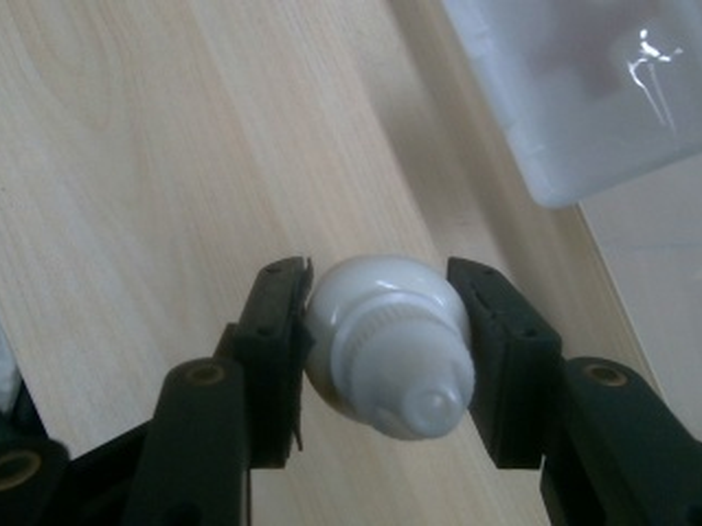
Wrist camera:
the depth at the spot at pixel (694, 29)? around 3.8 inches
the depth at the spot at pixel (512, 64)? around 4.9 inches
the depth at the spot at pixel (36, 286)? around 6.6 inches
the depth at the wooden table @ (119, 165)? around 6.7 inches
the depth at the spot at pixel (9, 459)? around 2.2 inches
the depth at the spot at pixel (398, 421)? around 2.7 inches
How far apart are the wooden table @ (119, 165) and the spot at pixel (9, 459) in real space, point to point? around 5.4 inches
Estimate the camera's range to the spot at pixel (23, 342). around 6.6 inches
